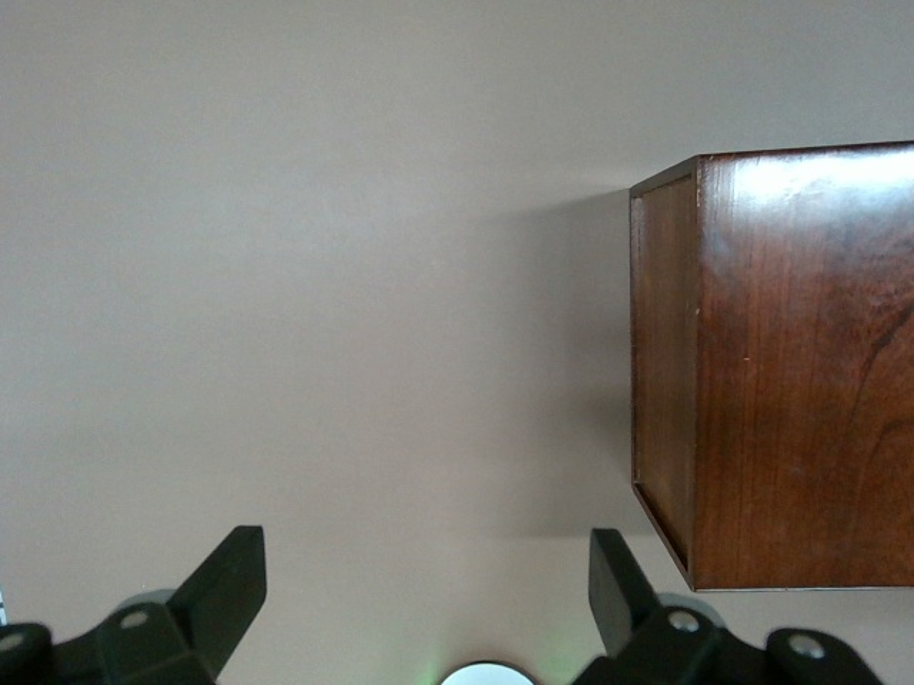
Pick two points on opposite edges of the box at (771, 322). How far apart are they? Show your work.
True size ~ 34.0 cm
Edge pixels: (771, 151), (771, 588)
Size in pixels = 588 - 151 = 437 px
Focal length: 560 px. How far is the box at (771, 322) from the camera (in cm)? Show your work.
Depth = focal length * true size / size in pixels = 560 * 34.0 / 437 = 43.6 cm
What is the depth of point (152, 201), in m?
0.638
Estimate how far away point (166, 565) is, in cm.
71.6
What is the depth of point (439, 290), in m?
0.635
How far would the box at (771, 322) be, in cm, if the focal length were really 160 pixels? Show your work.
Depth = focal length * true size / size in pixels = 160 * 34.0 / 437 = 12.4 cm
